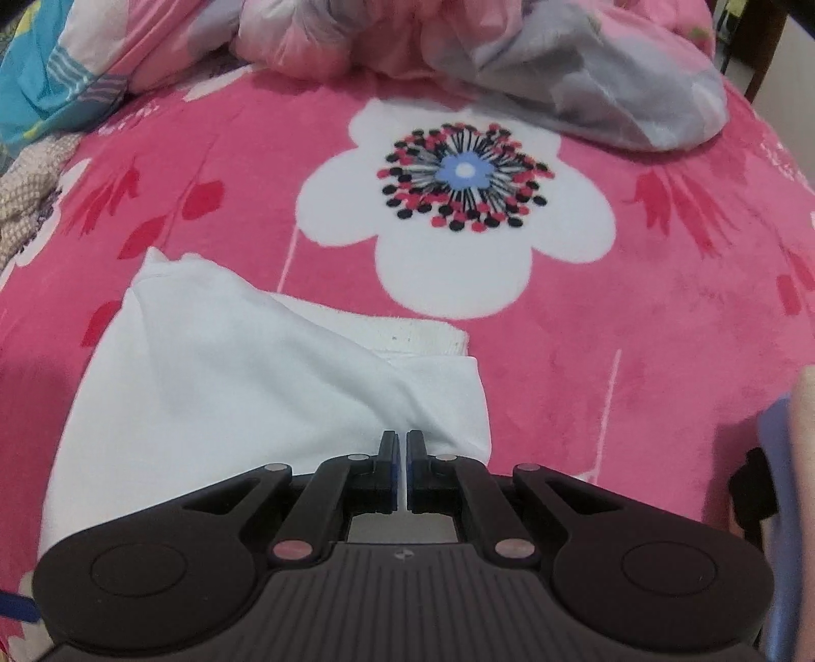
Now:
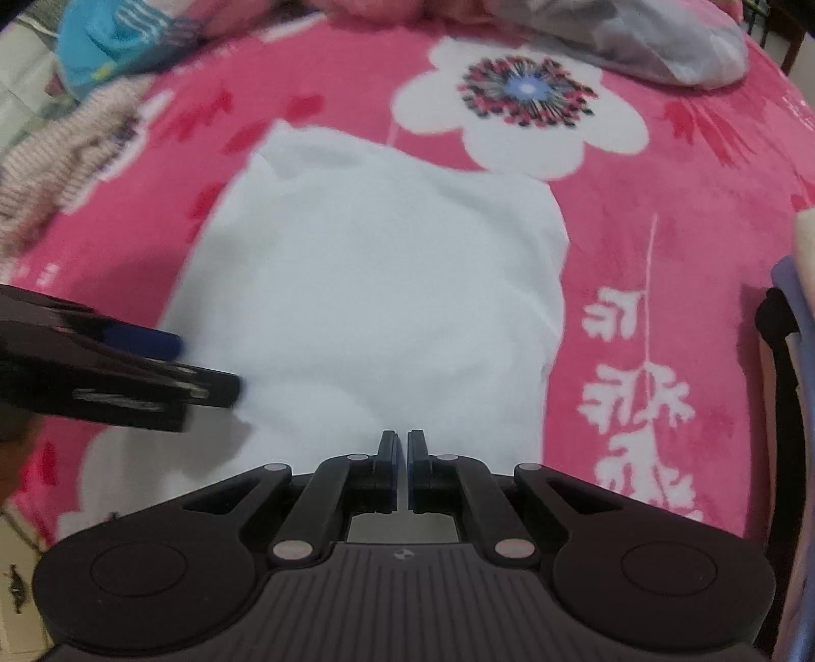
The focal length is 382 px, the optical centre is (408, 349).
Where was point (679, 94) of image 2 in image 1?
[652, 161]
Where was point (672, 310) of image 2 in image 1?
[626, 487]
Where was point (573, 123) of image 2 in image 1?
[520, 221]
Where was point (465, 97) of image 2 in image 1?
[386, 188]
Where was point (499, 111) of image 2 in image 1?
[427, 208]
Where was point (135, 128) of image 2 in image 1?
[54, 203]
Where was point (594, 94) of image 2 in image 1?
[549, 174]
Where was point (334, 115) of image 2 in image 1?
[232, 214]
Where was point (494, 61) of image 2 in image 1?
[428, 133]
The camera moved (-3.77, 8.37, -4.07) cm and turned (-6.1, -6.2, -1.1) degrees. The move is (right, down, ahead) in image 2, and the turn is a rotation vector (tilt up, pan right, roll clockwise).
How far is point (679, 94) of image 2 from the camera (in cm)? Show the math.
In image 1: (652, 161)
Lens distortion: too large to triangulate
Depth by eye ≈ 27.0 cm
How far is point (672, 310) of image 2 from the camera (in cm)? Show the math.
In image 1: (626, 487)
Lens distortion: too large to triangulate
Depth by eye ≈ 20.3 cm
